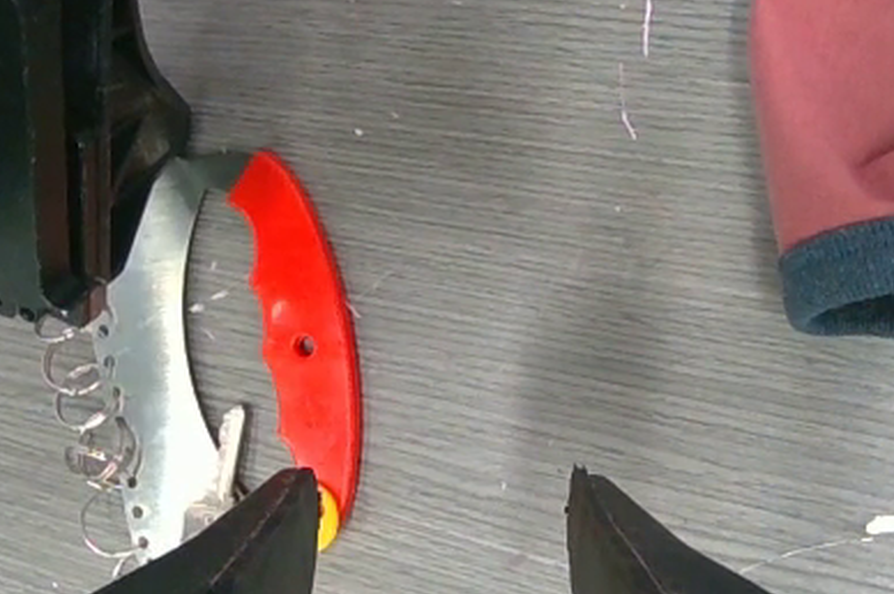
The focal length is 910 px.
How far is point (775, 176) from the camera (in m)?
0.21
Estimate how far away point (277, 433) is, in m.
0.28
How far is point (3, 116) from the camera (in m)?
0.17
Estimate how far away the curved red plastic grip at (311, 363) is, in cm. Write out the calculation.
Physical size ≈ 11.2 cm
Opposite edges: (268, 153), (344, 520)
Size in pixels = √((344 - 268)² + (520 - 153)²) = 375 px
Distance = focal length · physical size / size in pixels = 910 · 11.2 / 375 = 27.2 cm
